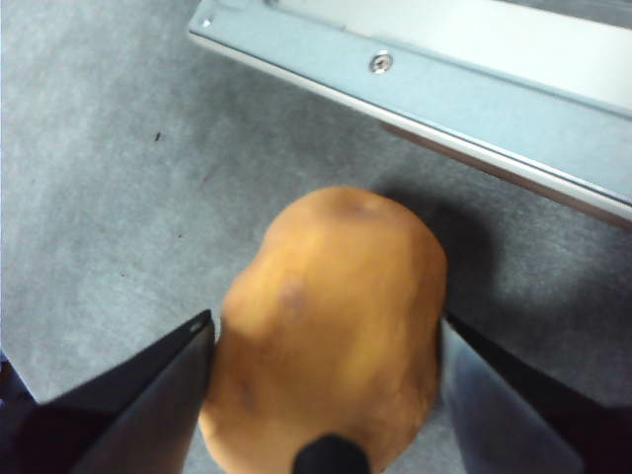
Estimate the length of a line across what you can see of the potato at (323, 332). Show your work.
Actual span ~ 5.9 cm
Opposite edges: (221, 325), (440, 341)
Span in pixels = sqrt((440 - 221)**2 + (341 - 325)**2) = 220 px
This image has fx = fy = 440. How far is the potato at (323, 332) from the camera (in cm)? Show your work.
Depth = focal length * actual span / span in pixels = 440 * 5.9 / 220 = 11.8 cm
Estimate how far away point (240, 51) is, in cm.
15.4
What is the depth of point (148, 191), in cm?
22.2
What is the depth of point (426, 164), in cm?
15.9
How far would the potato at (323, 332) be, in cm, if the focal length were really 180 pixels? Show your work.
Depth = focal length * actual span / span in pixels = 180 * 5.9 / 220 = 4.8 cm
